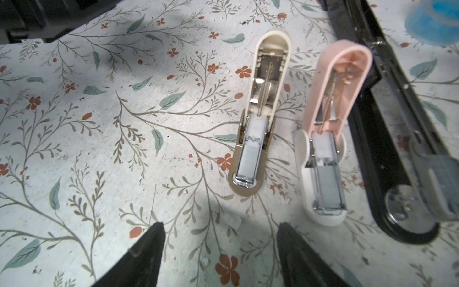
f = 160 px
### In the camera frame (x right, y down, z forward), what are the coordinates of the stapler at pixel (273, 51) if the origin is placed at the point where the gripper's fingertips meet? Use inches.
(1.3, -4.0, 0.2)

